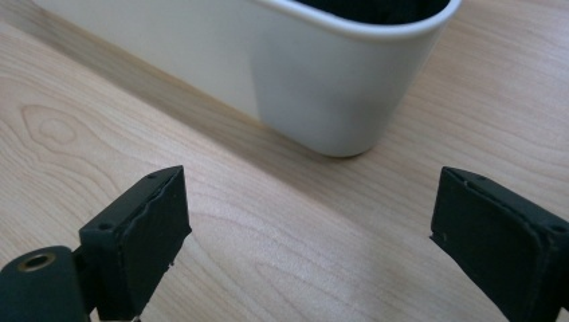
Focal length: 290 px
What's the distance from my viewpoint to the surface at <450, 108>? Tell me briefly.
Depth: 16.3cm.

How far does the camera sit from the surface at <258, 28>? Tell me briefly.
Depth: 9.8cm.

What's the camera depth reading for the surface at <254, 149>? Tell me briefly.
15.1cm, roughly.

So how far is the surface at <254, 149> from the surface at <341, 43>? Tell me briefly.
roughly 8.0cm

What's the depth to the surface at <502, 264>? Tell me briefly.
Roughly 6.8cm from the viewpoint.

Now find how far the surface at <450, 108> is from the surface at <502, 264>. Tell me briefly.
11.7cm

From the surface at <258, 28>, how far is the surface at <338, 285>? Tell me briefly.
That's roughly 10.1cm.

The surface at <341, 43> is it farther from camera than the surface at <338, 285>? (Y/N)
N

